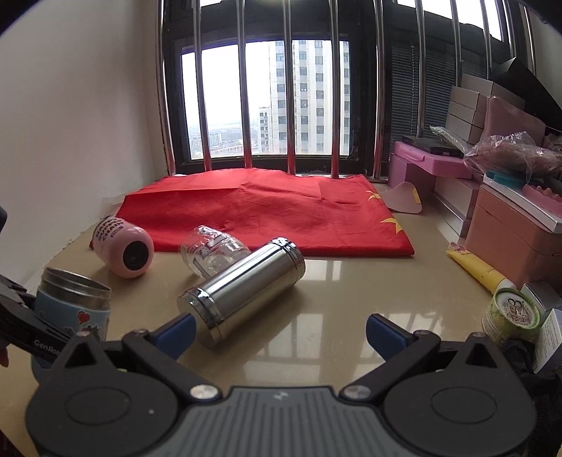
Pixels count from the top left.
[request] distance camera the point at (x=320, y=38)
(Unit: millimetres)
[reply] around 544 millimeters
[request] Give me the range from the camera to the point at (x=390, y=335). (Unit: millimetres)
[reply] around 102 millimeters
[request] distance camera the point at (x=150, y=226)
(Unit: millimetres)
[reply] around 498 millimeters
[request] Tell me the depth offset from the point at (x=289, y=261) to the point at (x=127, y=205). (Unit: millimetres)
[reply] around 246 millimeters
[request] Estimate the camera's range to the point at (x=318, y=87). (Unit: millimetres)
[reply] around 633 millimeters
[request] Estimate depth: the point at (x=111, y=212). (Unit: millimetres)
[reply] around 592 millimeters
